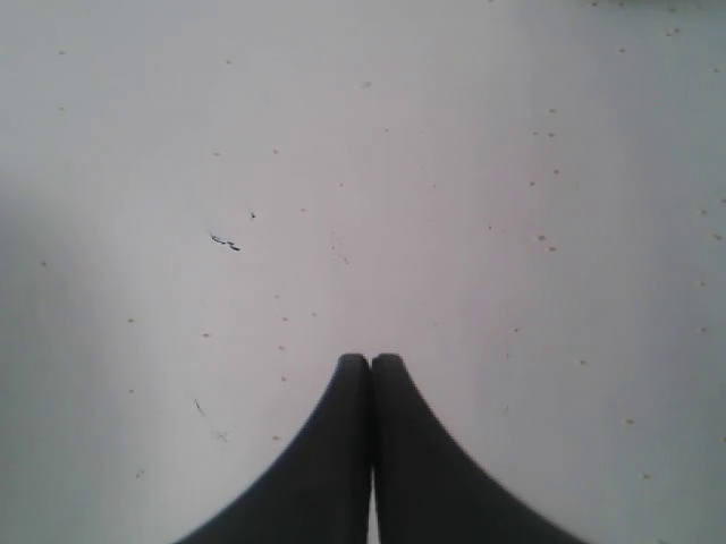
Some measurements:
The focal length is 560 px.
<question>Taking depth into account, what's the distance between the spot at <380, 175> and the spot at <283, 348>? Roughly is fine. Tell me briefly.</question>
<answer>That's roughly 86 millimeters.</answer>
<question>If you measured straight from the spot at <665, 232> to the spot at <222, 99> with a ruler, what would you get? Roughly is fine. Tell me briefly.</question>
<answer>The distance is about 202 millimeters.</answer>
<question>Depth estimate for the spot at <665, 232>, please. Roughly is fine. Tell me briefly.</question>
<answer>About 240 millimeters.</answer>
